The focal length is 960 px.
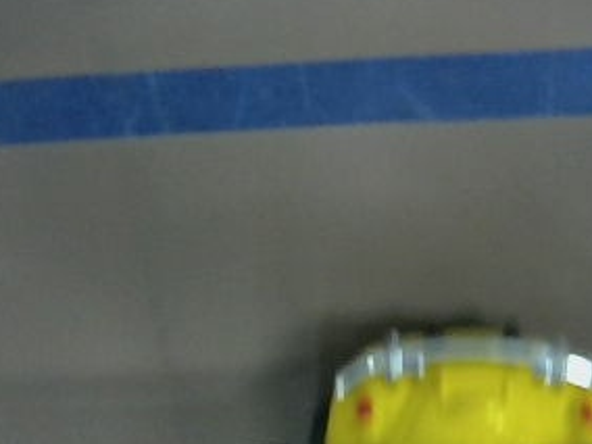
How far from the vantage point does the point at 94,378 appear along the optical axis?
168mm

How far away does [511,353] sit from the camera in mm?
150

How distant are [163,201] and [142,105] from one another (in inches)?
0.62

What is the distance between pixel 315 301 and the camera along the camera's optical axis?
0.514 feet

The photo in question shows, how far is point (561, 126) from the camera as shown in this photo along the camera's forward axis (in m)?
0.139

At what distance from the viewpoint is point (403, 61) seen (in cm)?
13.7

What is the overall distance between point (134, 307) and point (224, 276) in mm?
16

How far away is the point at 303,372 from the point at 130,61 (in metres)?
0.059

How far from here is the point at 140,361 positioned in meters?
0.165

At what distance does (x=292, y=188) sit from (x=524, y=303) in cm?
4.2

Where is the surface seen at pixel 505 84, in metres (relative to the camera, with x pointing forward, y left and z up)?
(0.137, -0.030, 0.020)

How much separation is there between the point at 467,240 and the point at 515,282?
1.1 centimetres

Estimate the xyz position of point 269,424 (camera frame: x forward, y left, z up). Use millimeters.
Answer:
(169, 4, -34)

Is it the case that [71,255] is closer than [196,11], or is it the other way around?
[196,11]

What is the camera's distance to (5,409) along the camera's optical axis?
0.172m

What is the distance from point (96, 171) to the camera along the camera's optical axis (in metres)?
0.150

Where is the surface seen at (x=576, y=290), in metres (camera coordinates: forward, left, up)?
(0.151, -0.045, -0.011)

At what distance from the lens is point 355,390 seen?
0.490 ft

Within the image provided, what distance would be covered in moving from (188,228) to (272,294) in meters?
0.017

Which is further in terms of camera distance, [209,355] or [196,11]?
[209,355]
